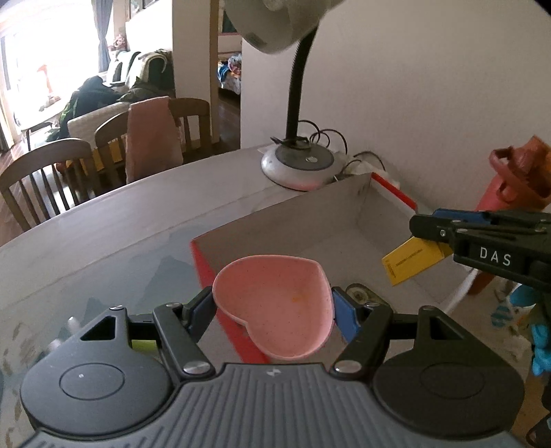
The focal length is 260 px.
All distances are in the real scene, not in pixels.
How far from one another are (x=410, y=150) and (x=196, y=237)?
1.660 ft

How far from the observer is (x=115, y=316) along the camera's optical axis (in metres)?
0.081

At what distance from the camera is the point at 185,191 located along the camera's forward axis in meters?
0.457

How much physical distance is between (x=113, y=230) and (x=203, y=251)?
0.236m

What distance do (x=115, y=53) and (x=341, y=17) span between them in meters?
4.156

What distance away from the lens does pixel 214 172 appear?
504mm

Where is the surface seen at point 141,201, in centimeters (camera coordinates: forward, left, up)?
(43.3, 24.3, 5.2)

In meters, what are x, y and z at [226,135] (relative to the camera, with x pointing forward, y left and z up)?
(2.303, 0.438, 0.883)

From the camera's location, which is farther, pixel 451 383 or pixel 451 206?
pixel 451 206

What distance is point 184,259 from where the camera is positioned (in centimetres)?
34.9

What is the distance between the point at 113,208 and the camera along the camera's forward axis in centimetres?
41.5

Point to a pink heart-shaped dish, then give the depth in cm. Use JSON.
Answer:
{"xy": [275, 303], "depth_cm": 13.7}

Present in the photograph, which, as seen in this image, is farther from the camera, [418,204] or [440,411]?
[418,204]

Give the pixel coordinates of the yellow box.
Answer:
[411, 260]

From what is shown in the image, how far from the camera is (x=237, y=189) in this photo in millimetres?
470

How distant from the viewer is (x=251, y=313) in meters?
0.130

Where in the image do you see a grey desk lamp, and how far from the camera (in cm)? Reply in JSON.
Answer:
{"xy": [297, 165], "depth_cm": 48.6}

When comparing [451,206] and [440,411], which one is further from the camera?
[451,206]

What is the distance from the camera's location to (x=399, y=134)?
514 millimetres

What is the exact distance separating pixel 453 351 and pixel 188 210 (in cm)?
42.0
